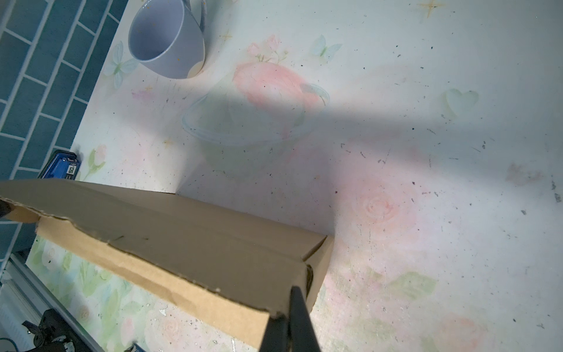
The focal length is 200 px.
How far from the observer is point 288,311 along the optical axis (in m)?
0.08

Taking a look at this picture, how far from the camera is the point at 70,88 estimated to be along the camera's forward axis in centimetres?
49.5

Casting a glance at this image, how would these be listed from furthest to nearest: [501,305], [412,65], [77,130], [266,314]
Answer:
[77,130] > [412,65] > [501,305] > [266,314]

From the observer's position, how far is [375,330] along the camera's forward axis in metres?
0.24

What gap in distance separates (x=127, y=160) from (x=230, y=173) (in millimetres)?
255

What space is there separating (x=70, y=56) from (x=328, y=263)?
72.6 centimetres

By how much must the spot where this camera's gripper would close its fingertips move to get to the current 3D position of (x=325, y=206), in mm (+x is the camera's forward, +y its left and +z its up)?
(186, -58, 19)

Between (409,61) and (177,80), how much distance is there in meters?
0.41

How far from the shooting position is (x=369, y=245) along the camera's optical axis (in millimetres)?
257

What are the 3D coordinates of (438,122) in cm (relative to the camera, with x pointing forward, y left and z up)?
(25.4, -19.8, 7.2)

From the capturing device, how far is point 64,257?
0.43 metres

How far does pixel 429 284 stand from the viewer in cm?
23.3

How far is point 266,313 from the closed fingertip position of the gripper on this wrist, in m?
0.02

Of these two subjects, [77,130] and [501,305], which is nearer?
[501,305]

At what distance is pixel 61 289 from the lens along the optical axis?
41.8cm

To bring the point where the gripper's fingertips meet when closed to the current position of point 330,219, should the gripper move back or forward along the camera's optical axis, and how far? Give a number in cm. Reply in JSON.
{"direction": "forward", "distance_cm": 18.1}

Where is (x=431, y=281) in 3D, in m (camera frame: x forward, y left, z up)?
(0.233, -0.173, -0.109)

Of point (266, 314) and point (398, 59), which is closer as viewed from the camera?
point (266, 314)

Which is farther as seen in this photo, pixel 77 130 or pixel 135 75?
pixel 77 130

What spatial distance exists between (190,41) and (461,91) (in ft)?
1.33

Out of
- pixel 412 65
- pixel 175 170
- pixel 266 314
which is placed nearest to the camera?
pixel 266 314

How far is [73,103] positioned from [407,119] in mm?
758

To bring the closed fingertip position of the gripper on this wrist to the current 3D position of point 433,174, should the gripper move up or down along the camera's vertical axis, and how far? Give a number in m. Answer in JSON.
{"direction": "up", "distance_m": 0.060}

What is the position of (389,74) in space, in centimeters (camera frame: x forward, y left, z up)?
(28.1, -15.0, 14.3)

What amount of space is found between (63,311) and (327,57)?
2.251ft

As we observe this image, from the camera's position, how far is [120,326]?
357mm

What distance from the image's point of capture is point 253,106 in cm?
34.1
